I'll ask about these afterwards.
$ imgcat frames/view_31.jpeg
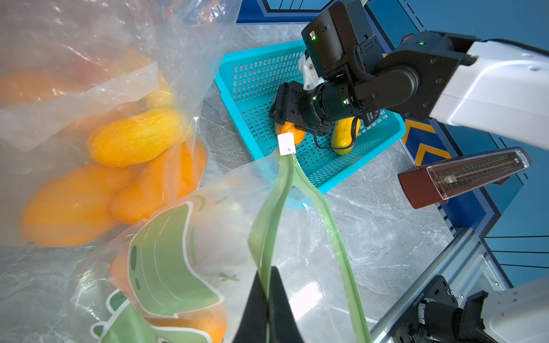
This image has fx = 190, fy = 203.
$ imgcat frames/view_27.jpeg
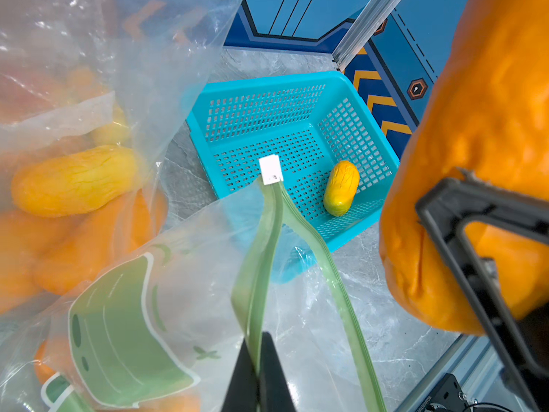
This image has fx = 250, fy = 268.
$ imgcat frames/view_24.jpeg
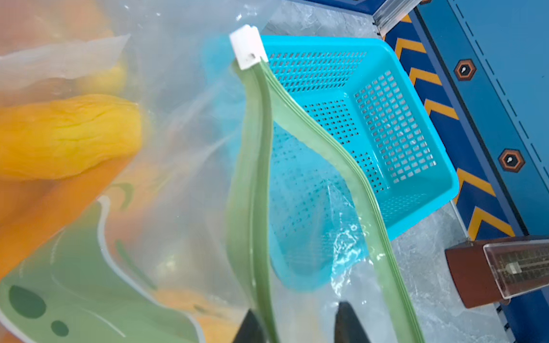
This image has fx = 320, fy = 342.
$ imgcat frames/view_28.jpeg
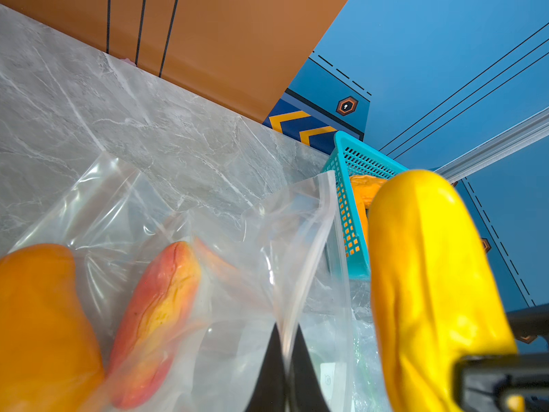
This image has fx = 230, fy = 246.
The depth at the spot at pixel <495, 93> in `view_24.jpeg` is 605 mm.
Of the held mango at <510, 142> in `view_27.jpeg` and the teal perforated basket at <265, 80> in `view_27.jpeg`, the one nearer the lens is the held mango.
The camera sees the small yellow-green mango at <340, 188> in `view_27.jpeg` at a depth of 458 mm.
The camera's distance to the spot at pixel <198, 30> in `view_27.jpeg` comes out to 147 mm.
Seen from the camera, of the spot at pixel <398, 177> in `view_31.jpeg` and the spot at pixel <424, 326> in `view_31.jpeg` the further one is the spot at pixel <398, 177> in `view_31.jpeg`.
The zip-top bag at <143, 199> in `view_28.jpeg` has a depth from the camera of 289 mm.
